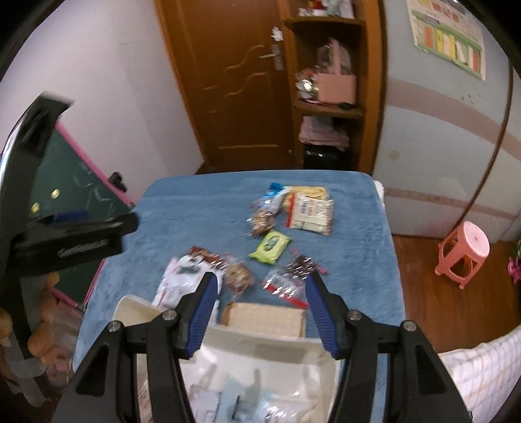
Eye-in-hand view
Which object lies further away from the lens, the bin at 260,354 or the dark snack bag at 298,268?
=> I think the dark snack bag.
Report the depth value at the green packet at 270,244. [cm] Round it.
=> It's roughly 35 centimetres from the lens.
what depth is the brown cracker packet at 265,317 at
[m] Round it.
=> 0.27 metres, roughly.
